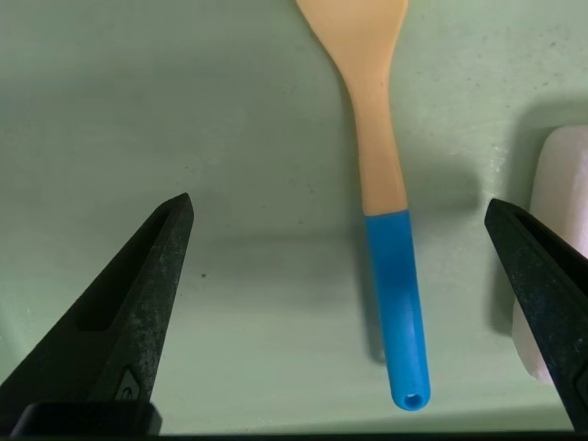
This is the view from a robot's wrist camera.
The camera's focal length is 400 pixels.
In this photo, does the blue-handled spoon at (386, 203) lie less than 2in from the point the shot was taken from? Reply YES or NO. NO.
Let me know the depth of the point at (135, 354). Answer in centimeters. 8.0cm, roughly.
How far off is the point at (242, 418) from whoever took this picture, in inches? Approximately 6.8in.
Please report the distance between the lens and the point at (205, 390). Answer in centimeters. 16.8cm.
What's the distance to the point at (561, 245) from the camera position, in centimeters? The point at (561, 245) sits about 9.4cm away.
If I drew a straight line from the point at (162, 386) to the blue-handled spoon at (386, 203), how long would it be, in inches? Roughly 4.8in in a straight line.
